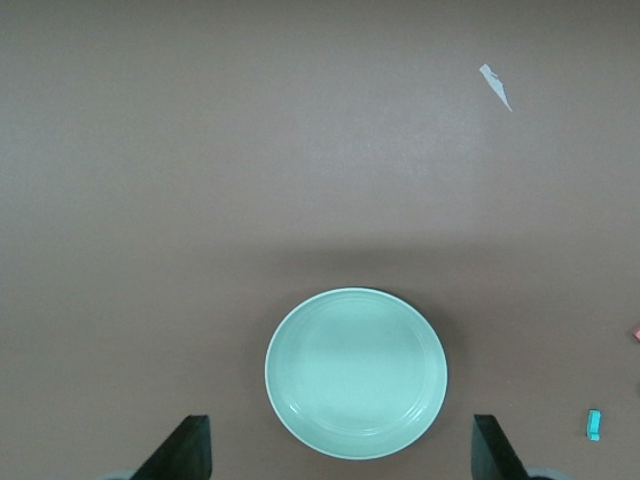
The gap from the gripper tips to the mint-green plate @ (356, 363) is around 34.0 cm.
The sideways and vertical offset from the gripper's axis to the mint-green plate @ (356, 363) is 0.7 cm to the left and 8.7 cm down.
